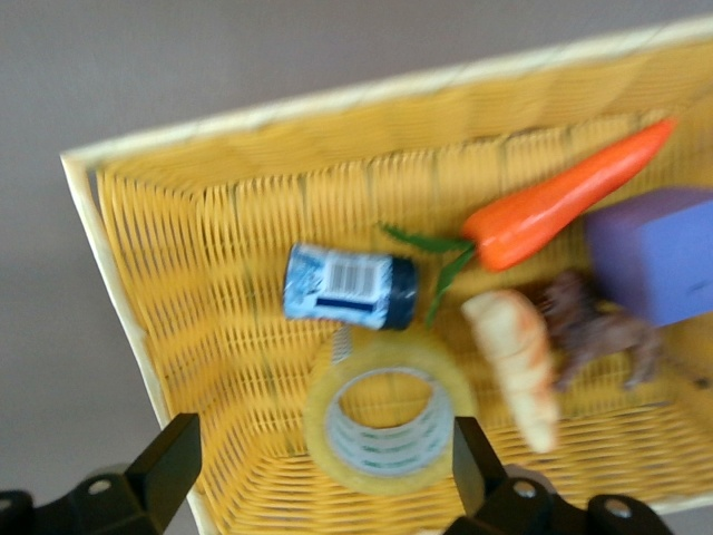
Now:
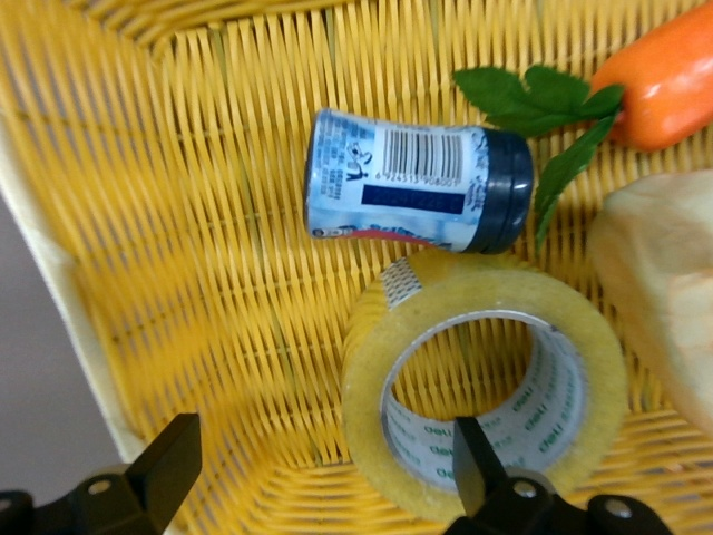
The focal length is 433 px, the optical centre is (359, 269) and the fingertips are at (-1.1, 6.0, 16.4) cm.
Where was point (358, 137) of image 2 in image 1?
[314, 268]
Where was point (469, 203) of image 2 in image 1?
[379, 307]
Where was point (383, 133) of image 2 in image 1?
[329, 265]
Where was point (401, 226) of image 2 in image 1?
[339, 317]
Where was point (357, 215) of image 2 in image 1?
[313, 312]
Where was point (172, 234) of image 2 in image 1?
[199, 306]
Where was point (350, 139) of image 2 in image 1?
[309, 269]
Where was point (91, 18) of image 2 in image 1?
[159, 188]
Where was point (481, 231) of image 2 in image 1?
[388, 321]
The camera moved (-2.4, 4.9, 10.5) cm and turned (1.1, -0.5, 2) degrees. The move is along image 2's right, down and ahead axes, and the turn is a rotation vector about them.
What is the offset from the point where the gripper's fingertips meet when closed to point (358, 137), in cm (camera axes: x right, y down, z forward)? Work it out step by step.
In image 1: (314, 268)
Lens distortion: small
Corrected for the turn = (314, 268) rotated by (-1.1, 0.5, -2) degrees = (318, 278)
Parallax in y = 278 − 137 = 141 px
Pixels from centre = 278 − 269 = 9 px
Depth = (focal length × move down − pixels from centre × move ahead) / parallax = (433 × 4.9 − 9 × 10.5) / 141 = (2121.7 − 94.5) / 141 = 2027.2 / 141 = 14.4 cm
Right of the camera = (x − centre x) × depth / focal length = (358 − 359) × 14.4 / 433 = 0.0 cm
Down from the camera = (y − centre y) × depth / focal length = (137 − 269) × 14.4 / 433 = -4.4 cm
From the fingertips = (right, down, depth) − fingertips = (0.0, -4.4, 14.4) − (-1.1, 6.0, 16.4) = (1.1, -10.4, -2.0) cm
Would closing now pinch that exact spot? no
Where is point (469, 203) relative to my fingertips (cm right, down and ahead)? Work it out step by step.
In image 1: (379, 307)
Lens distortion: small
Corrected for the turn = (379, 307) rotated by (-1.1, 0.5, -2) degrees = (384, 315)
Parallax in y = 315 − 203 = 112 px
Pixels from centre = 315 − 269 = 46 px
Depth = (focal length × move down − pixels from centre × move ahead) / parallax = (433 × 4.9 − 46 × 10.5) / 112 = (2121.7 − 483) / 112 = 1638.7 / 112 = 14.6 cm
Right of the camera = (x − centre x) × depth / focal length = (469 − 359) × 14.6 / 433 = 3.7 cm
Down from the camera = (y − centre y) × depth / focal length = (203 − 269) × 14.6 / 433 = -2.2 cm
From the fingertips = (right, down, depth) − fingertips = (3.7, -2.2, 14.6) − (-1.1, 6.0, 16.4) = (4.8, -8.2, -1.8) cm
Would closing now pinch that exact spot? no
